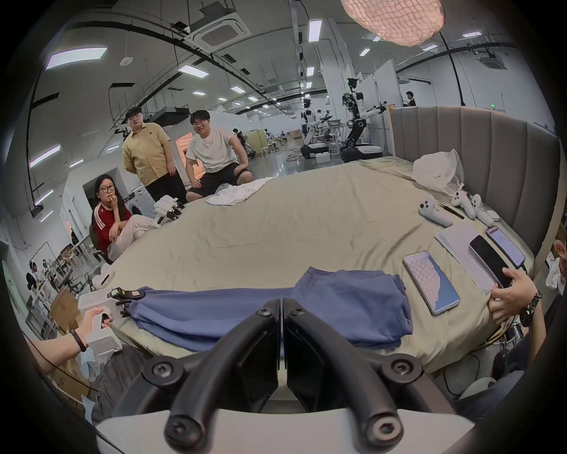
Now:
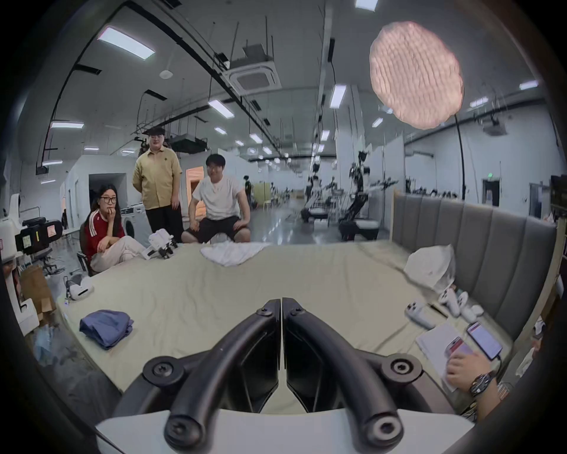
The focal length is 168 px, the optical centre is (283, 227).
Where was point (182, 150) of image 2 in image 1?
[165, 123]
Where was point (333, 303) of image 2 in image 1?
[343, 211]
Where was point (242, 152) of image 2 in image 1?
[227, 108]
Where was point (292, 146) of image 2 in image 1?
[278, 89]
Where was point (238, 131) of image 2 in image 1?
[217, 89]
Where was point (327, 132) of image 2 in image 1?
[312, 68]
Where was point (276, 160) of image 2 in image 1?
[265, 106]
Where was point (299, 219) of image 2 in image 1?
[300, 156]
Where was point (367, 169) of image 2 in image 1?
[360, 95]
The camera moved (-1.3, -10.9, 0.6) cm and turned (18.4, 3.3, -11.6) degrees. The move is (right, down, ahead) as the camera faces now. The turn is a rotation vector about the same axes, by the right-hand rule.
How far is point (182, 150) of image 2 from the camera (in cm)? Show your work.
In image 1: (165, 123)
Lens distortion: too large to triangulate
Estimated depth ≈ 608.3 cm
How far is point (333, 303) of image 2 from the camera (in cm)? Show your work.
In image 1: (343, 211)
Lens distortion: too large to triangulate
Estimated depth ≈ 53.2 cm
